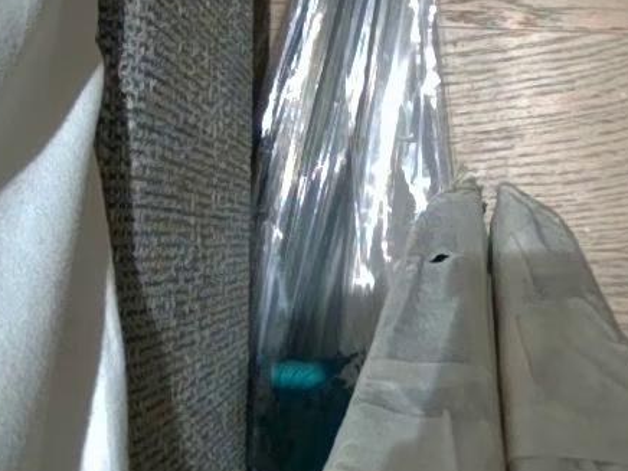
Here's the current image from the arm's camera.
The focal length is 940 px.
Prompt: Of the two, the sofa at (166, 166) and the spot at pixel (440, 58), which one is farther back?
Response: The spot at pixel (440, 58), by depth.

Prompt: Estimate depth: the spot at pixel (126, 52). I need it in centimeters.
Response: It's roughly 27 centimeters from the lens.

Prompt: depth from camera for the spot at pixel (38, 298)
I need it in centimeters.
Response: Estimated at 20 centimeters.

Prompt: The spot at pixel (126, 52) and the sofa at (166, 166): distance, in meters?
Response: 0.04 meters

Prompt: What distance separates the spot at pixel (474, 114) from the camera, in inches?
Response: Around 22 inches.

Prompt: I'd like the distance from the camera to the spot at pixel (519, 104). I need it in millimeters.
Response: The depth is 563 millimeters.

